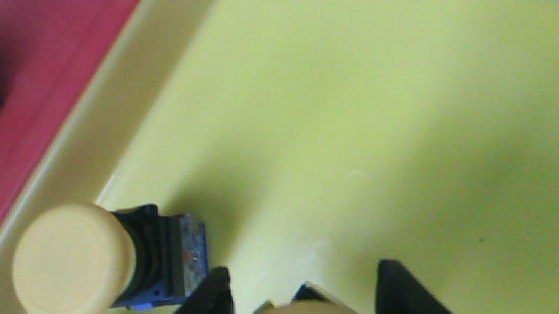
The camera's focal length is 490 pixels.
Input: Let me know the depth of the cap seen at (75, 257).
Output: It's about 15.3cm away.
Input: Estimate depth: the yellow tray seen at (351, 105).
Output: 22.7cm or so.
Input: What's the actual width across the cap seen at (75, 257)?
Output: Just about 3.8cm.
